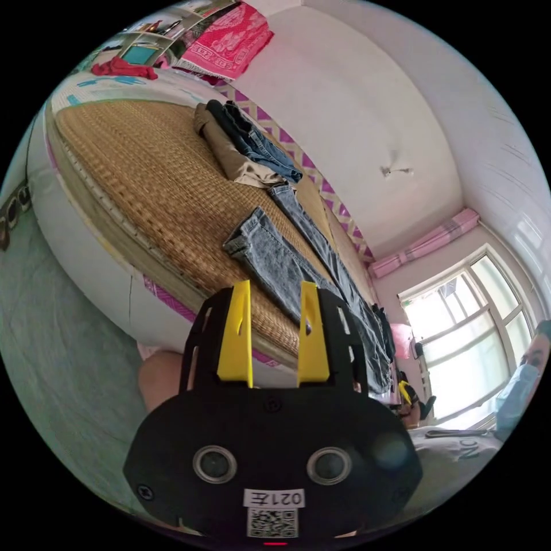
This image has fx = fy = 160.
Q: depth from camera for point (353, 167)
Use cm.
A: 212.2 cm
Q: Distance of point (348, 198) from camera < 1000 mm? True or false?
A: False
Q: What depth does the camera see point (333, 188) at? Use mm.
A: 2426 mm
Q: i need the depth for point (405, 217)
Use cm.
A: 252.5 cm
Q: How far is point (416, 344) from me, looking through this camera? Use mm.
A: 1858 mm
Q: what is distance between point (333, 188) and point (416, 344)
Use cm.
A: 292.3 cm
